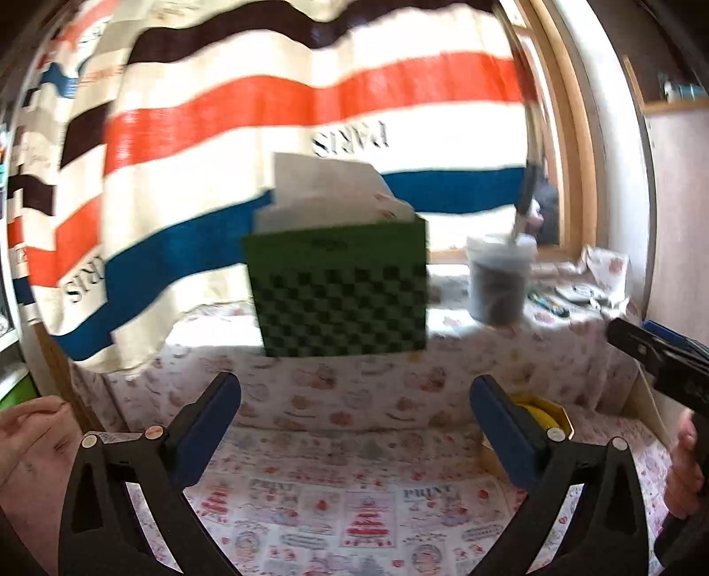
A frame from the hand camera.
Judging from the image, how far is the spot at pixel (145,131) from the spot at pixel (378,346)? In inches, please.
13.5 inches
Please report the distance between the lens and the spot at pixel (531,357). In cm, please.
29.1 centimeters
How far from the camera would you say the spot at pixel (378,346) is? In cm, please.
27.4 centimeters
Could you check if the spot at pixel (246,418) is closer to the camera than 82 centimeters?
yes
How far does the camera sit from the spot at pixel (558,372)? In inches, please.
11.7 inches
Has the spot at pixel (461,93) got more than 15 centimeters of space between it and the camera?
yes
